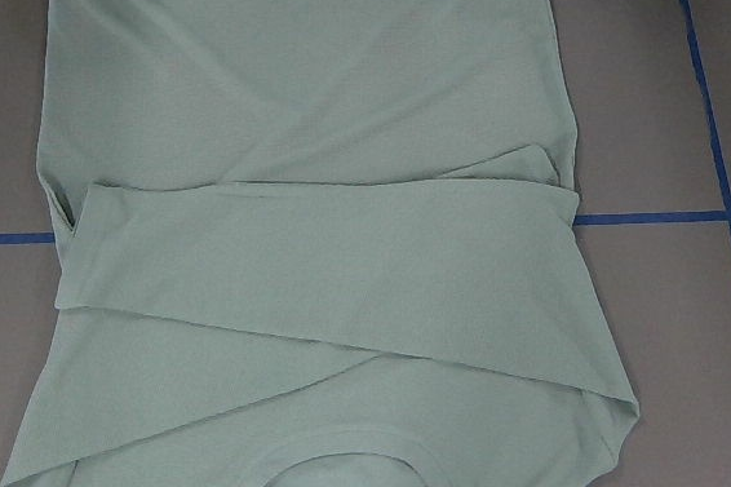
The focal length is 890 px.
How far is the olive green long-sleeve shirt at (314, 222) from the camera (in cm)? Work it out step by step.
Edge pixels: (56, 222), (572, 222)
Actual span ≈ 47.0 cm
Apparent span = 572 - 56 = 516 px
Distance = focal length · actual span / apparent span = 890 · 47.0 / 516 = 81.1 cm
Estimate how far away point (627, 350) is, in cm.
79.7
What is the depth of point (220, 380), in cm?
77.0
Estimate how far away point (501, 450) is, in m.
0.75
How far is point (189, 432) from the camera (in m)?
0.75
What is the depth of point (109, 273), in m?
0.78
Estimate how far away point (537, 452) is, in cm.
75.6
